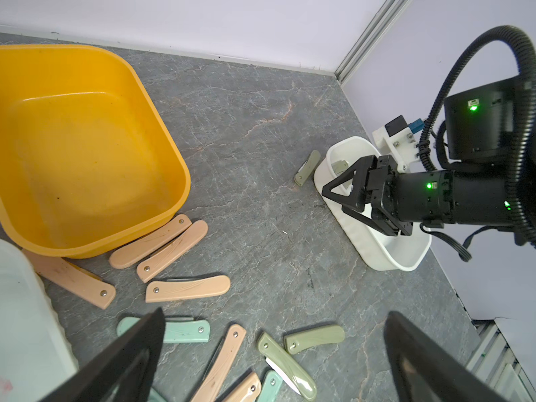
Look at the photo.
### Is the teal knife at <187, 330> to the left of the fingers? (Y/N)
Y

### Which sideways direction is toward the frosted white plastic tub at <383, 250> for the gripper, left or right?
right

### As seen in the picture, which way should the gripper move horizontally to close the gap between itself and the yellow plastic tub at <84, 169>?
left

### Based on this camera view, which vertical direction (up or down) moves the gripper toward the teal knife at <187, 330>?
down

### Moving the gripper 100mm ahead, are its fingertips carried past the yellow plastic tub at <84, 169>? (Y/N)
N

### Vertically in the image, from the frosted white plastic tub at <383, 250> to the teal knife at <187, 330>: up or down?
down

